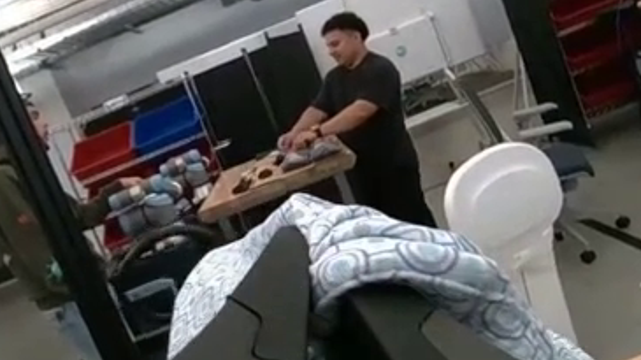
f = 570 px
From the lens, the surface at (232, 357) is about 6 centimetres away.
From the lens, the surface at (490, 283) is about 9 centimetres away.
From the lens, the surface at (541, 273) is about 211 centimetres away.
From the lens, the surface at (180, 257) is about 275 centimetres away.
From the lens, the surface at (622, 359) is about 226 centimetres away.
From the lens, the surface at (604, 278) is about 285 centimetres away.
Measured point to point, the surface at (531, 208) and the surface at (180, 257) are 164 centimetres apart.
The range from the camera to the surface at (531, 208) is 188 centimetres.
